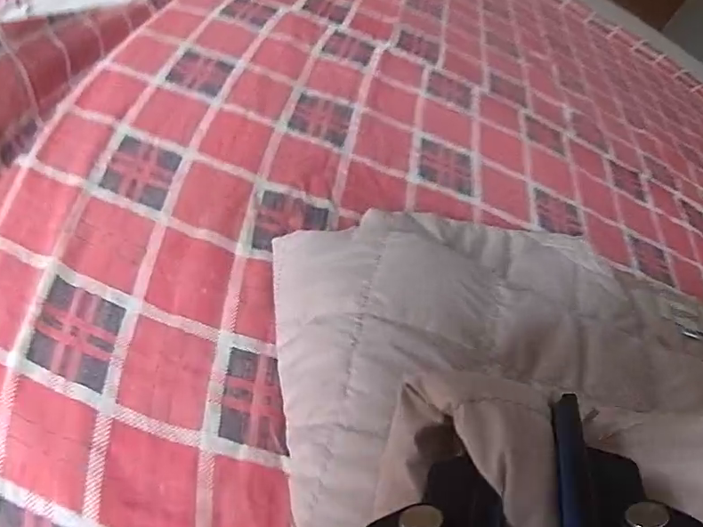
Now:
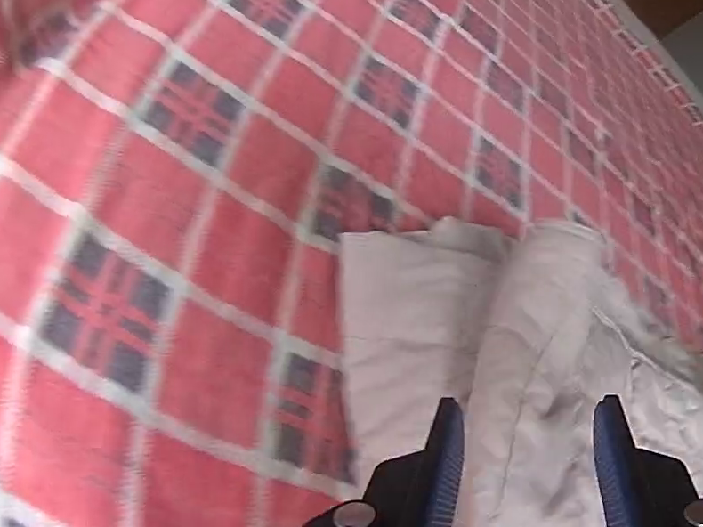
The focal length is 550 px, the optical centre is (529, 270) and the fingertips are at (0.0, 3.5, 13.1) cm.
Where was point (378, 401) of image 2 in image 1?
[297, 372]
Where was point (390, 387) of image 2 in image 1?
[305, 359]
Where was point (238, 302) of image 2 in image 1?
[184, 312]
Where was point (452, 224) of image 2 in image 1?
[375, 214]
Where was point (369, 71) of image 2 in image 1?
[302, 105]
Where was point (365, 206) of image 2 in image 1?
[301, 218]
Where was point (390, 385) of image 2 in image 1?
[305, 356]
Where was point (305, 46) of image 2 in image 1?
[238, 98]
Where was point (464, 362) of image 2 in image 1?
[374, 327]
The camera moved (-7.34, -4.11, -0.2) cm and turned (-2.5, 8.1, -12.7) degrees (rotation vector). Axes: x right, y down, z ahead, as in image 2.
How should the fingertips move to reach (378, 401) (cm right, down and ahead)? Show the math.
Match in image 1: (297, 372)
Lens distortion: noticeable, but triangulation still works here
Without the rotation = (297, 372) rotated by (2.5, -8.1, 12.7) degrees = (185, 288)
Parallax in x = 185 - 378 = -193 px
Pixels from centre = 185 - 529 = -344 px
Depth = (focal length * move right - pixels from centre * move ahead) / parallax = (550 * (-7.34) - (-344) * (-0.2)) / (-193) = (-4037 - 68.8) / (-193) = -4105.8 / (-193) = 21.3 cm
Right of the camera: about -6.1 cm
Down from the camera: about 5.3 cm
From the fingertips = (right, down, depth) - fingertips = (-6.1, 5.3, 21.3) - (0.0, 3.5, 13.1) = (-6.1, 1.8, 8.2) cm
Would the fingertips close on that exact spot? no
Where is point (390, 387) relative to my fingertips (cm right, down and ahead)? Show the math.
Match in image 1: (305, 359)
Lens distortion: noticeable, but triangulation still works here
Without the rotation = (305, 359) rotated by (2.5, -8.1, 12.7) degrees = (197, 277)
Parallax in x = 197 - 390 = -193 px
Pixels from centre = 197 - 529 = -332 px
Depth = (focal length * move right - pixels from centre * move ahead) / parallax = (550 * (-7.34) - (-332) * (-0.2)) / (-193) = (-4037 - 66.4) / (-193) = -4103.4 / (-193) = 21.3 cm
Right of the camera: about -5.6 cm
Down from the camera: about 4.7 cm
From the fingertips = (right, down, depth) - fingertips = (-5.6, 4.7, 21.3) - (0.0, 3.5, 13.1) = (-5.6, 1.2, 8.2) cm
Would the fingertips close on that exact spot? no
